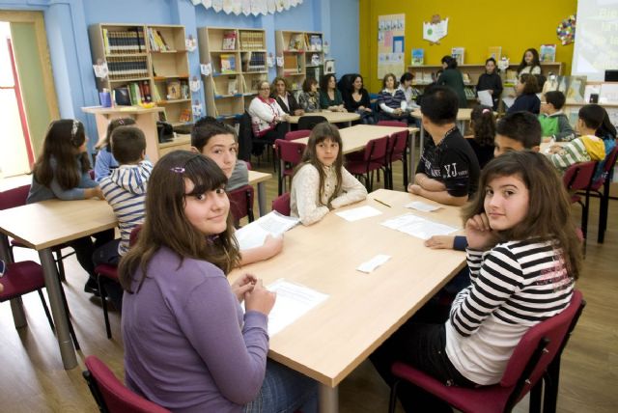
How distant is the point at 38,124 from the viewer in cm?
608

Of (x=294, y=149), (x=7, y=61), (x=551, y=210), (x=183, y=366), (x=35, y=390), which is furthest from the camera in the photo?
(x=7, y=61)

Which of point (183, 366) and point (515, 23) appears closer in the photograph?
point (183, 366)

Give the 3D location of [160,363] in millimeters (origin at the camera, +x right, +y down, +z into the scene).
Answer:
(-355, 376, 1141)

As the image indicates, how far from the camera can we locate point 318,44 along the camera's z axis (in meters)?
8.74

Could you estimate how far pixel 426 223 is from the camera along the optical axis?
227 cm

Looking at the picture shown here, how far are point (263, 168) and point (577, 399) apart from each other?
5.55 metres

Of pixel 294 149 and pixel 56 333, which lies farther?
pixel 294 149

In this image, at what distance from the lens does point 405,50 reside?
956 centimetres

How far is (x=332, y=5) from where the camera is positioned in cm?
930

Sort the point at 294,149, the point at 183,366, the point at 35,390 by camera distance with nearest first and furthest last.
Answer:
1. the point at 183,366
2. the point at 35,390
3. the point at 294,149

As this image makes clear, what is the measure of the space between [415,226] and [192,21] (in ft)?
18.6

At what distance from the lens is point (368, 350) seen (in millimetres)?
1323

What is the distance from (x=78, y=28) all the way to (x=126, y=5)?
874 mm

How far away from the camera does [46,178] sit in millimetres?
2957

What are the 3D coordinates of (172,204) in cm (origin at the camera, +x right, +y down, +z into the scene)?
(-34, -1, 117)

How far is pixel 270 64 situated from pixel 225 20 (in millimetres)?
990

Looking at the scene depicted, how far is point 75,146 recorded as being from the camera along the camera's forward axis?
2.98 m

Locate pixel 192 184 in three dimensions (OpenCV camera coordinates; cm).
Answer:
(-29, -5, 119)

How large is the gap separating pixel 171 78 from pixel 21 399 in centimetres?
524

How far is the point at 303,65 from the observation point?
854 centimetres

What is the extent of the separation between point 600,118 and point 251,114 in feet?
15.1

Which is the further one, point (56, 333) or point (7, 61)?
point (7, 61)
